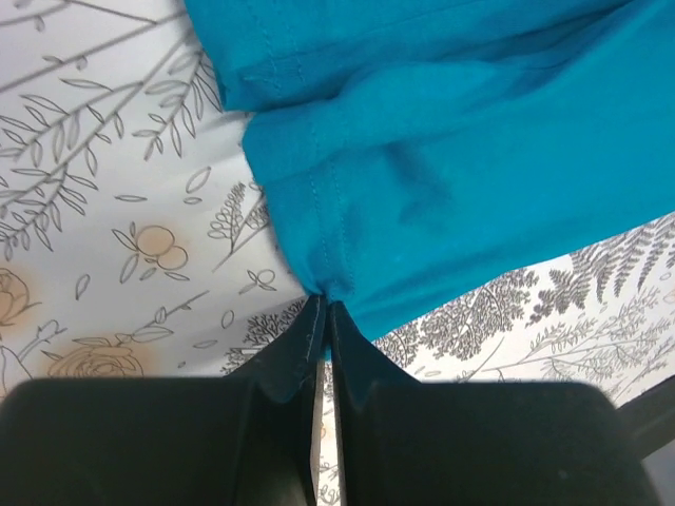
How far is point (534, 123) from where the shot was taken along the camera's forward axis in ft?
0.473

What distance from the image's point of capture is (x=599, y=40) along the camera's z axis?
13.2cm

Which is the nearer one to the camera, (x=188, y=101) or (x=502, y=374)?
(x=188, y=101)

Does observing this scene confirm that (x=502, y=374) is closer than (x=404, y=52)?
No

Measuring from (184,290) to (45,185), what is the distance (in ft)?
0.154

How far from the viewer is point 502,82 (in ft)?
0.420

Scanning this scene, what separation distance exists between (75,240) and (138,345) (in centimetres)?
4.1

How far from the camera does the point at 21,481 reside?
0.094 feet

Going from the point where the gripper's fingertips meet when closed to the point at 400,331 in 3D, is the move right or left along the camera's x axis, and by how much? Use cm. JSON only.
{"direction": "right", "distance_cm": 3.2}

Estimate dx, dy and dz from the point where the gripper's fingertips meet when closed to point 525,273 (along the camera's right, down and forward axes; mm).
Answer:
(91, -10, 39)

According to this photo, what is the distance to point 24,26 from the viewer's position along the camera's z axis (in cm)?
8.6

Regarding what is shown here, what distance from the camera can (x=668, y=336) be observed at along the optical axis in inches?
11.06

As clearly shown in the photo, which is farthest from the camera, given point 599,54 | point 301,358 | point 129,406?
point 599,54

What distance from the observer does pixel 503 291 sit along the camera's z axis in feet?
0.619

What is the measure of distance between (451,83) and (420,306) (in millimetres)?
85

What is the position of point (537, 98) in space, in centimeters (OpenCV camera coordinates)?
(7.0, -5.3, 13.7)

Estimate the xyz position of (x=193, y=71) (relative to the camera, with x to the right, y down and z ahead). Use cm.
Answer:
(-3.3, -4.6, 10.1)

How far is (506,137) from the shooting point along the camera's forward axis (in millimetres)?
143

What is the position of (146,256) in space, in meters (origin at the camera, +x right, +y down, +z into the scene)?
(-0.053, 0.000, 0.120)

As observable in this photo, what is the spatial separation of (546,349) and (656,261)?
7.8 centimetres

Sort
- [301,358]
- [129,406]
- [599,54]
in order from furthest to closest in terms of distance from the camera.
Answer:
[599,54]
[301,358]
[129,406]

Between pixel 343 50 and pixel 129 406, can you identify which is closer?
pixel 129 406

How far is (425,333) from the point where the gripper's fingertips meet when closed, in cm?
5.8

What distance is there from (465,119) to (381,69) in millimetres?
34

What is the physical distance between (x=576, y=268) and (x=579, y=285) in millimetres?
14

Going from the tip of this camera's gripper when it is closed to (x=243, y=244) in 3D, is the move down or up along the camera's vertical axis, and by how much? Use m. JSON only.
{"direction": "up", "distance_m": 0.022}

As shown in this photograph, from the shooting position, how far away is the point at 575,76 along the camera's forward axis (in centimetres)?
13.8
